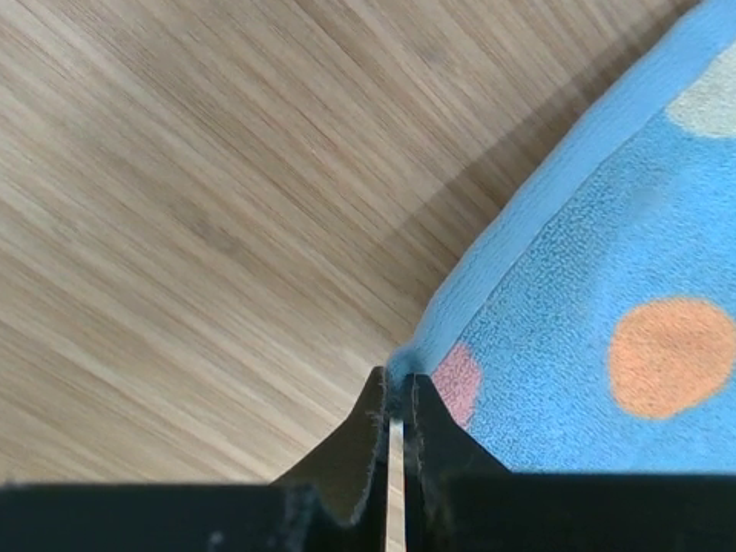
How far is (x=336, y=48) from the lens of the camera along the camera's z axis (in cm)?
14.2

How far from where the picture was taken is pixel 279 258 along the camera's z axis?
0.159m

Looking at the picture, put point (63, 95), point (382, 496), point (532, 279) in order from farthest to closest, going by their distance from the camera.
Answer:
point (532, 279)
point (63, 95)
point (382, 496)

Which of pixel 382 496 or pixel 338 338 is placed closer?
pixel 382 496

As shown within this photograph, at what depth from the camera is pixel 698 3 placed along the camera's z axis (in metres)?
0.143

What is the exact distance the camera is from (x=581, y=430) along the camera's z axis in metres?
0.183

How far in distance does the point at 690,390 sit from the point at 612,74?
10.2cm

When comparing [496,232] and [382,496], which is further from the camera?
[496,232]

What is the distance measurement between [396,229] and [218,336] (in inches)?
2.22

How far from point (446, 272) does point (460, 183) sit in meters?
0.025

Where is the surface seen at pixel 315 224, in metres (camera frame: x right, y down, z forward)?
(-0.013, -0.013, 0.157)

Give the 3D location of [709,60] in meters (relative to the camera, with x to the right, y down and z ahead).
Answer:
(0.085, -0.054, 0.146)

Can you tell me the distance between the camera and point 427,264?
0.163 m

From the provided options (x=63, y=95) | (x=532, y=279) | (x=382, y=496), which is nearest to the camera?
(x=382, y=496)

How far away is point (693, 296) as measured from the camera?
170 mm

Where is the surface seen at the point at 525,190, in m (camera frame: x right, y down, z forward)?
(0.040, -0.022, 0.152)

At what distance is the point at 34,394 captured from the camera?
168 millimetres

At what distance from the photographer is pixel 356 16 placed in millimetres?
140

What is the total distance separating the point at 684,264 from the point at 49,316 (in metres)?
0.173

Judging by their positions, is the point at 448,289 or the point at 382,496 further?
the point at 448,289

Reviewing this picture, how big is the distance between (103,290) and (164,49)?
0.202ft

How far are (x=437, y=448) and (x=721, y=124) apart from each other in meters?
0.122

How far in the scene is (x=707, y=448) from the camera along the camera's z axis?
0.189 m
